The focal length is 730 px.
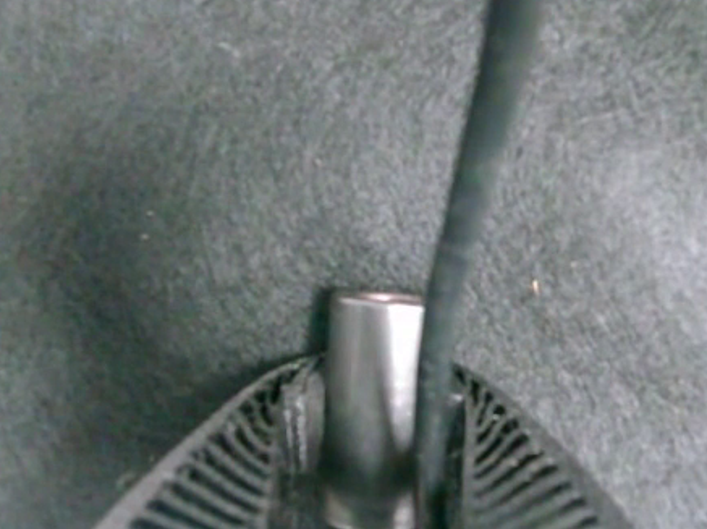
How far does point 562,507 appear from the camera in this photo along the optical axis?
87 millimetres

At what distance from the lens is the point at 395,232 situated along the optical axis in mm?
119

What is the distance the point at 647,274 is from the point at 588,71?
1.29 inches

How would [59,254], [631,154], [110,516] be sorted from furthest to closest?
[59,254] → [631,154] → [110,516]

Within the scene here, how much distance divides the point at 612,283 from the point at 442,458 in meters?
0.04

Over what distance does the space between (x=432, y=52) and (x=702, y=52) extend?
4.1 cm

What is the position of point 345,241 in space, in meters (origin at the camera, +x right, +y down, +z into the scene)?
(-0.001, -0.004, 0.122)

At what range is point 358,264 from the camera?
12.1cm

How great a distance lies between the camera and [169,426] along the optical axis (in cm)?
13.0

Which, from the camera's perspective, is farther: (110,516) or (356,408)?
(356,408)

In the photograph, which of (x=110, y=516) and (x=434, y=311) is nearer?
(x=110, y=516)

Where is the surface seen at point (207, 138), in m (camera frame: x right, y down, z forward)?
(-0.025, -0.022, 0.130)

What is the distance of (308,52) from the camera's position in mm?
125

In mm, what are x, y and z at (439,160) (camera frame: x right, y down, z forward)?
(14, -17, 117)

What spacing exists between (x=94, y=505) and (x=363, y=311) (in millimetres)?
63

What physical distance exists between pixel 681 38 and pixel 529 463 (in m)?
0.07

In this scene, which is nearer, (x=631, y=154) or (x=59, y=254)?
(x=631, y=154)

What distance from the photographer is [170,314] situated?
5.14 inches

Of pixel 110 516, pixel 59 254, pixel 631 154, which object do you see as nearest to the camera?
pixel 110 516

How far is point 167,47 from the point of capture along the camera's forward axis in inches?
5.22

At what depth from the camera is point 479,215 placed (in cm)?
11.5

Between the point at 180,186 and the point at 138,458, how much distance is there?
0.05 m

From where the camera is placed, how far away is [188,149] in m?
0.13
